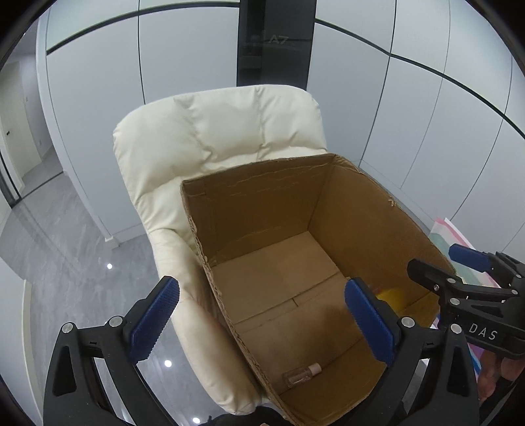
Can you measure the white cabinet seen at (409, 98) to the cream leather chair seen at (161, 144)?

58.6 inches

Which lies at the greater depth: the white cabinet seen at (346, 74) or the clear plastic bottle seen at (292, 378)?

the white cabinet

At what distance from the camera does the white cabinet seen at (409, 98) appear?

35.0 inches

